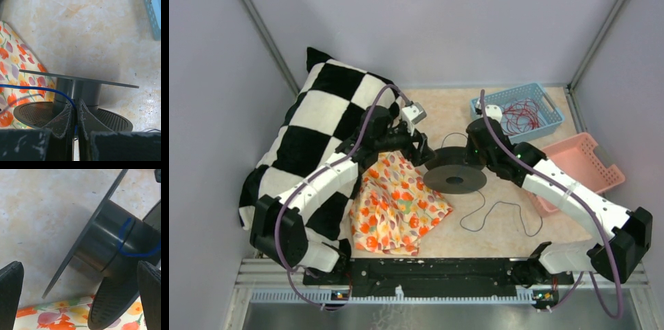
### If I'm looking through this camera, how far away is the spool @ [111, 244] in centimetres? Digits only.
23.4

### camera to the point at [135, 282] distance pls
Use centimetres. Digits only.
21.0

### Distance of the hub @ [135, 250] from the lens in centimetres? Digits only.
23.5

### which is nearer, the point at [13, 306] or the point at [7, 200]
point at [13, 306]

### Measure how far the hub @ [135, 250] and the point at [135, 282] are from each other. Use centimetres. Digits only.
3.9

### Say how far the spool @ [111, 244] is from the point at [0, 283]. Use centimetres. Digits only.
14.4

